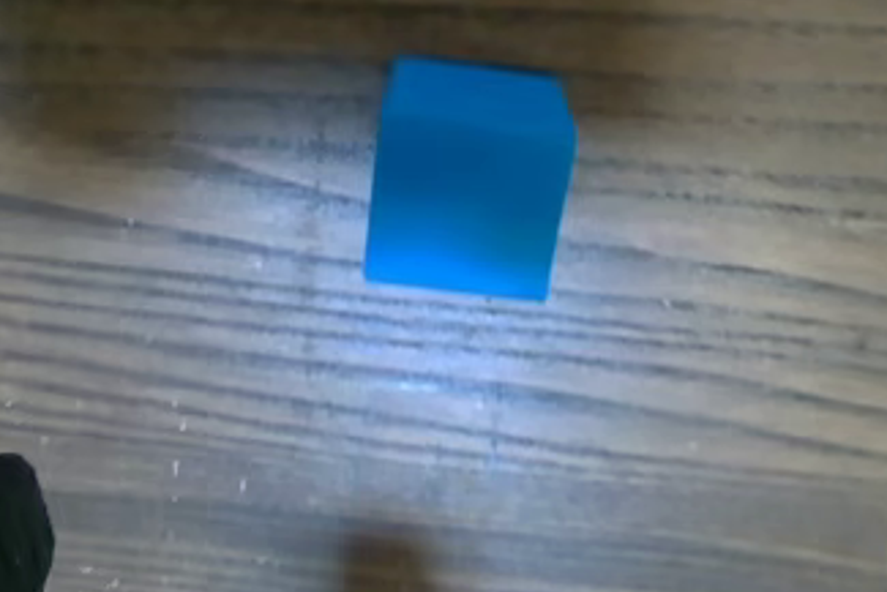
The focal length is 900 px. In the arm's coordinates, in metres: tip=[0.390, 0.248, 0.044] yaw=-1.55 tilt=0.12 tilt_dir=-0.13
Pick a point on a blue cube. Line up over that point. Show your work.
Blue cube: at (470, 184)
Spot straight below the gripper: (467, 283)
Error right in the image ≈ 0.001 m
Error up in the image ≈ 0.027 m
Image right, in the arm's axes = (cos(yaw), sin(yaw)) = (cos(-1.55), sin(-1.55)) = (0.021, -1.000)
Image up, in the arm's axes = (-sin(yaw), cos(yaw)) = (1.000, 0.021)
Move = error right × image right + error up × image up = 0.001 × (0.021, -1.000) + 0.027 × (1.000, 0.021) = (0.027, 0.000) m
Goal = tip + move = (0.390, 0.248) + (0.027, 0.000) = (0.417, 0.248) m
Distance to move = √(0.027² + 0.000²) = 0.027 m
Lined up before the move (within 0.02 m)? 0.027 ≥ 0.02, so no
